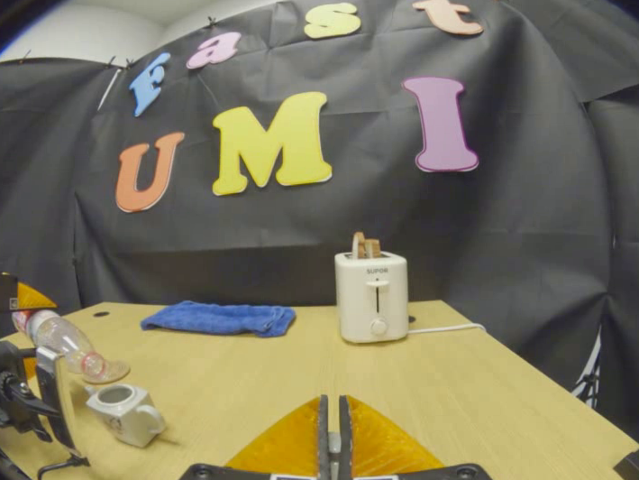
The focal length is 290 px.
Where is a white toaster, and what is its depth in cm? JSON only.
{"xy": [368, 276], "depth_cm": 49.1}
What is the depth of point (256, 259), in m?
0.771
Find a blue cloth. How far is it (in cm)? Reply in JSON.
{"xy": [192, 317], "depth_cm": 62.4}
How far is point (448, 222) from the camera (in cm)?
67.2
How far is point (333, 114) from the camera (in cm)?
67.7
